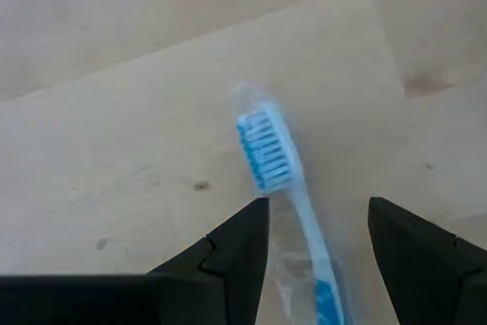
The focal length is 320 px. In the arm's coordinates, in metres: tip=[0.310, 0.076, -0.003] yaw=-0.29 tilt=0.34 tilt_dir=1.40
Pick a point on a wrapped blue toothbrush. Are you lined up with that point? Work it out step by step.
Wrapped blue toothbrush: at (301, 200)
Where the gripper would land: (316, 204)
Gap right in the image ≈ -0.006 m
Gap up in the image ≈ 0.001 m
Image right, in the arm's axes = (cos(yaw), sin(yaw)) = (cos(-0.29), sin(-0.29)) = (0.958, -0.286)
Image up, in the arm's axes = (-sin(yaw), cos(yaw)) = (0.286, 0.958)
Move = gap right × image right + gap up × image up = -0.006 × (0.958, -0.286) + 0.001 × (0.286, 0.958) = (-0.005, 0.003) m
New position = tip + move = (0.310, 0.076) + (-0.005, 0.003) = (0.305, 0.079) m
Distance to move = √((-0.005)² + 0.003²) = 0.006 m
Lined up (within 0.02 m)? 0.006 < 0.02, so yes
